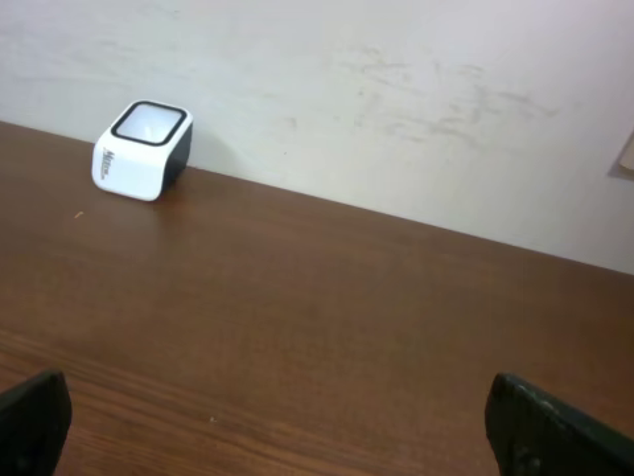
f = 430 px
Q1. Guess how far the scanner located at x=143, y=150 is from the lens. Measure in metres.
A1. The scanner located at x=143, y=150 sits about 0.49 metres away.

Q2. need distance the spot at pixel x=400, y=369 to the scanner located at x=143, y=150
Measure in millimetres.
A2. Around 370 millimetres, point to point.

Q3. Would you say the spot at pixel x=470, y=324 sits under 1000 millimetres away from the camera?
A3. Yes.

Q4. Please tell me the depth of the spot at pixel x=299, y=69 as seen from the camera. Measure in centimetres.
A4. About 57 centimetres.

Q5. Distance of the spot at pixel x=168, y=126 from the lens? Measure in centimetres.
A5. 53 centimetres.

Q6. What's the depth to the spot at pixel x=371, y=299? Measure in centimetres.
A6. I'd say 44 centimetres.

